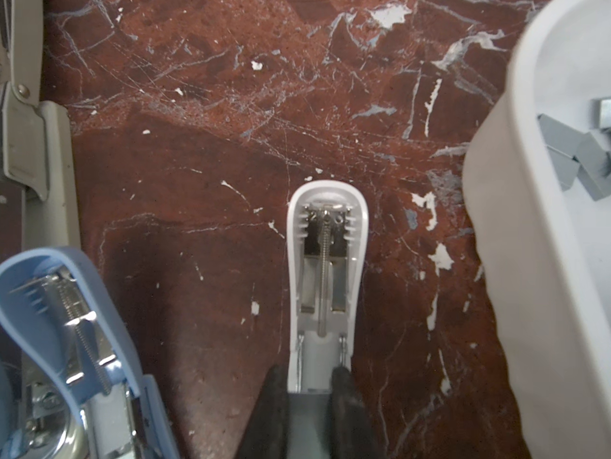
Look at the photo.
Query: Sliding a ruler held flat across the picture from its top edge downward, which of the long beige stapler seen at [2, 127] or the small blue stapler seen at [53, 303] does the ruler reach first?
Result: the long beige stapler
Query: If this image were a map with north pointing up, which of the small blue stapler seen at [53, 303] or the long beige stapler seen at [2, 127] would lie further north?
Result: the long beige stapler
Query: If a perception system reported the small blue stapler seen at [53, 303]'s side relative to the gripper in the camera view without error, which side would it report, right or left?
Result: left
